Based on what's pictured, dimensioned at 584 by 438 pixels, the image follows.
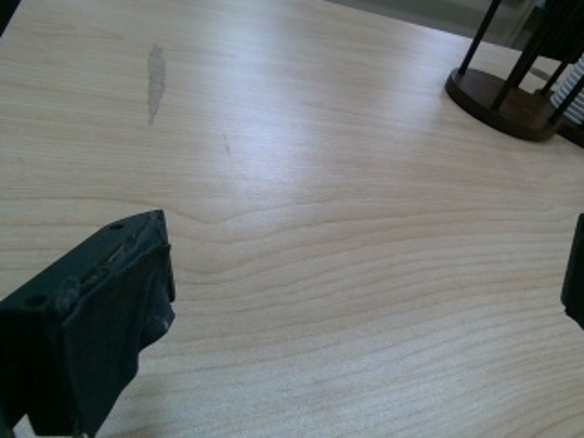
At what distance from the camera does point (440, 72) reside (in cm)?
38.4

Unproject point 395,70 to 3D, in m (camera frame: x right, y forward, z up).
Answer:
(0.093, 0.350, 0.134)

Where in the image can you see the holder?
(499, 95)

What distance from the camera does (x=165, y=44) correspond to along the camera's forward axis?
0.869 ft

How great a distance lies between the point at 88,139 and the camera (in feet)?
0.594

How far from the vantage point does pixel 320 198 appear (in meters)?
0.192

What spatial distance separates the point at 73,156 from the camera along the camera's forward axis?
17.1 cm

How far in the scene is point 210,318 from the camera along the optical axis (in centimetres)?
13.3

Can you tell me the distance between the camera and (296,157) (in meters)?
0.211

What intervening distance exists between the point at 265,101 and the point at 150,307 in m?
0.187

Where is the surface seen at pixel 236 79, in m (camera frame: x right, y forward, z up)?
(-0.035, 0.256, 0.089)

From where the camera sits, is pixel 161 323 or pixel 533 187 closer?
pixel 161 323

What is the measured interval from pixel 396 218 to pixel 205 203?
92 mm

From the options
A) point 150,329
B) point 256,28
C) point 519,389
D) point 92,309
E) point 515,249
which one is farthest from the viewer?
point 256,28

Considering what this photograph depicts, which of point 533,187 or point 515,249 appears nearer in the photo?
point 515,249

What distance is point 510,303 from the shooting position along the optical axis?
17.0 centimetres

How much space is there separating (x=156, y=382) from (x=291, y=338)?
1.69 inches
